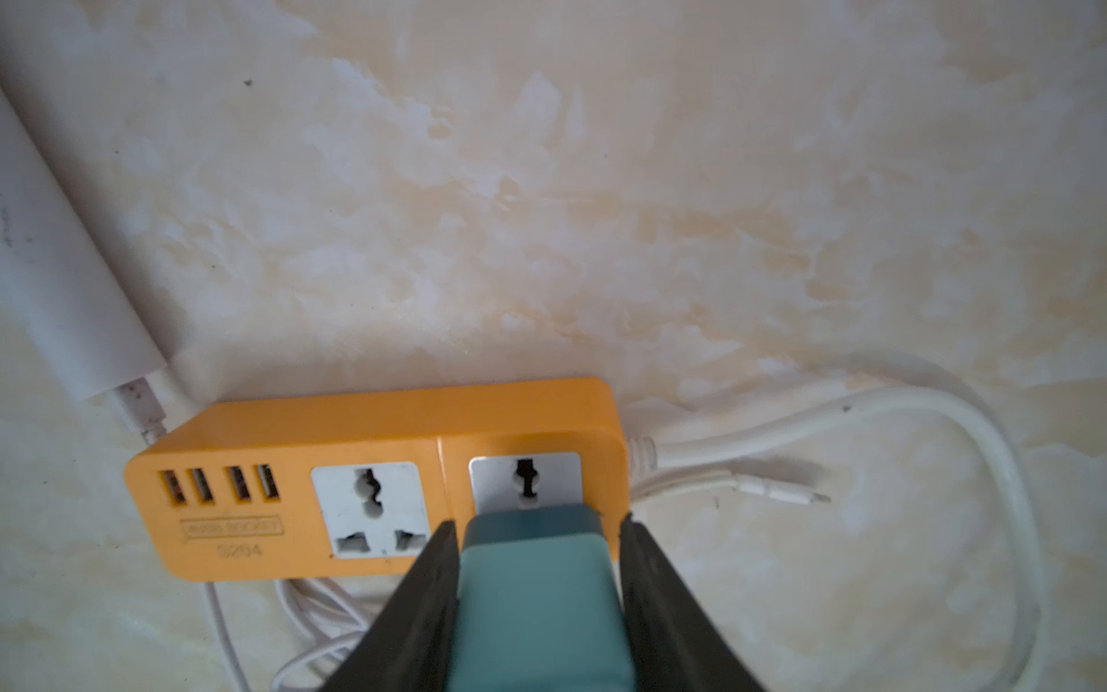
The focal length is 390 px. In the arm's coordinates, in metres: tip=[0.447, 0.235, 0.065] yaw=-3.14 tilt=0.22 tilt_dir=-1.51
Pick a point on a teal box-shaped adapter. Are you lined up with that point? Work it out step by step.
Teal box-shaped adapter: at (538, 587)
Spot straight below the gripper: (543, 552)
Error right in the image ≈ -0.001 m
Error up in the image ≈ 0.006 m (measured in the arm's xy plane; from this camera angle, the point appears below the landing spot)
Image right, in the arm's axes = (cos(yaw), sin(yaw)) = (cos(-3.14), sin(-3.14)) = (-1.000, -0.002)
Image up, in the arm's axes = (-sin(yaw), cos(yaw)) = (0.002, -1.000)
Move = error right × image right + error up × image up = -0.001 × (-1.000, -0.002) + 0.006 × (0.002, -1.000) = (0.001, -0.006) m
New position = tip + move = (0.447, 0.235) + (0.001, -0.006) = (0.448, 0.229) m
Distance to move = √(0.001² + (-0.006)²) = 0.006 m
Lined up (within 0.02 m)? 0.006 < 0.02, so yes
